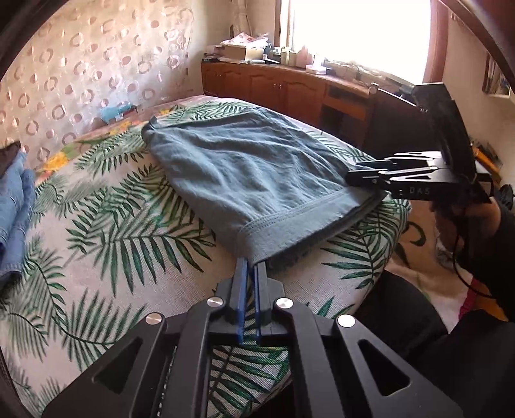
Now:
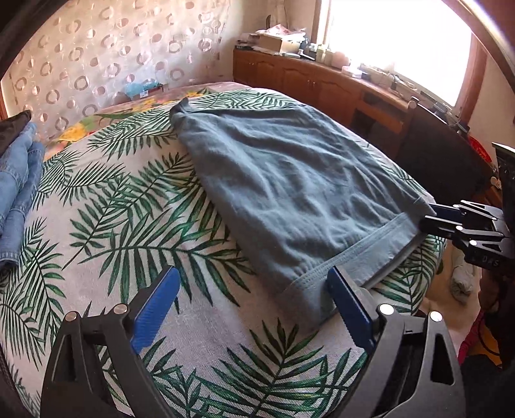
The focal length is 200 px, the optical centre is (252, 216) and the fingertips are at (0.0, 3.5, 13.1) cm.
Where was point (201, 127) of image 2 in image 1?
[167, 139]
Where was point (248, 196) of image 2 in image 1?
[205, 187]
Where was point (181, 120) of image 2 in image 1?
[151, 136]
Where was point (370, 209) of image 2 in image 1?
[316, 183]
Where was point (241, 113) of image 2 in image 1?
[203, 123]
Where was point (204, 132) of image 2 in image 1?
[170, 143]
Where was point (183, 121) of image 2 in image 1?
[153, 137]
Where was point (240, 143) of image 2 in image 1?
[201, 148]
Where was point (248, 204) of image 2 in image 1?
[206, 192]
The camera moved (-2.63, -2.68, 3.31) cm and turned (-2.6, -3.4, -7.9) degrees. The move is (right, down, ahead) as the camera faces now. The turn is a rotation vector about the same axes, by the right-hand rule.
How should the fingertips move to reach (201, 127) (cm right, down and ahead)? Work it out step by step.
Match in image 1: (167, 139)
Lens distortion: too large to triangulate
Depth ≈ 21.1 cm
Right of the camera ≈ -6.0 cm
Down from the camera ≈ -10.5 cm
From the fingertips = (right, down, depth) − fingertips = (-6.0, -10.5, 21.1) − (0.0, 3.5, 13.1) = (-6.0, -14.0, 8.0) cm
Between the fingers? no
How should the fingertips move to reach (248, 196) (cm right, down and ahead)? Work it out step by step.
Match in image 1: (205, 187)
Lens distortion: small
With the camera's turn undone = (205, 187) rotated by (2.6, 3.4, 7.9) degrees = (222, 173)
Shift in x = 222 − 248 = -26 px
Pixels from centre = 222 − 252 = -30 px
Depth = (focal length × move right − pixels from centre × move ahead) ÷ shift = (200 × (-2.63) − (-30) × 3.31) ÷ (-26) = (-526 − (-99.3)) ÷ (-26) = -426.7 ÷ (-26) = 16.4 cm
Right of the camera = (x − centre x) × depth ÷ focal length = (248 − 252) × 16.4 ÷ 200 = -0.3 cm
Down from the camera = (y − centre y) × depth ÷ focal length = (196 − 216) × 16.4 ÷ 200 = -1.6 cm
From the fingertips = (right, down, depth) − fingertips = (-0.3, -1.6, 16.4) − (0.0, 3.5, 13.1) = (-0.3, -5.1, 3.3) cm
Between the fingers? no
